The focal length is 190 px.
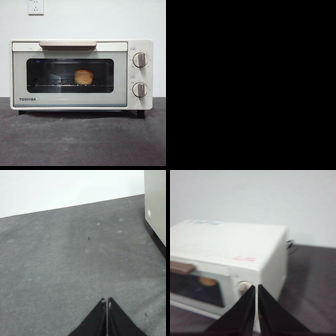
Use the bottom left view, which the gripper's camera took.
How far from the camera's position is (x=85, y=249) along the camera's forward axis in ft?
1.402

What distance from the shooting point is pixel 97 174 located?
0.653 m

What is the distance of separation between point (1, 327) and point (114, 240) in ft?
0.896

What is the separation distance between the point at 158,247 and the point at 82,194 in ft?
1.309

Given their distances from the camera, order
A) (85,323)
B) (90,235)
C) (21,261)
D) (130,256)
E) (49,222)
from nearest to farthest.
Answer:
(85,323) < (130,256) < (21,261) < (90,235) < (49,222)

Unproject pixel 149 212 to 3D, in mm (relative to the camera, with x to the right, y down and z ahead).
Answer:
(138, -84, 392)

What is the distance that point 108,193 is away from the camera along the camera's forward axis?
68.4cm

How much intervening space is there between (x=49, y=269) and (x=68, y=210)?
0.342m

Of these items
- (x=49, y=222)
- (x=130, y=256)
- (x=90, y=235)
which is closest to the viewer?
(x=130, y=256)

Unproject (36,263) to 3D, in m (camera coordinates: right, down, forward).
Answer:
(-0.095, 0.022, 0.419)

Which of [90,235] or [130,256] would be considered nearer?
[130,256]

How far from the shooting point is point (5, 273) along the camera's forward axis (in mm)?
410

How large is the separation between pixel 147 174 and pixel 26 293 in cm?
30.9

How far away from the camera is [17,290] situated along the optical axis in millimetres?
353

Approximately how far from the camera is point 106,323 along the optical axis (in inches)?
4.50

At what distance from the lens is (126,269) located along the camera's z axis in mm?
337

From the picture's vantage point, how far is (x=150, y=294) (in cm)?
27.3

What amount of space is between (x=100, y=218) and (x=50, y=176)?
23.8 centimetres

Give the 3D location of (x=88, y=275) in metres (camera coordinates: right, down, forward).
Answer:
(0.009, 0.040, 0.346)

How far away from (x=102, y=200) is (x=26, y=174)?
25.9cm

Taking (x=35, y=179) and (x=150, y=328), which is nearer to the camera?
(x=150, y=328)

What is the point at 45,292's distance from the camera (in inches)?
12.98

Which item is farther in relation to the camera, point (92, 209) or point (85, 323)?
point (92, 209)
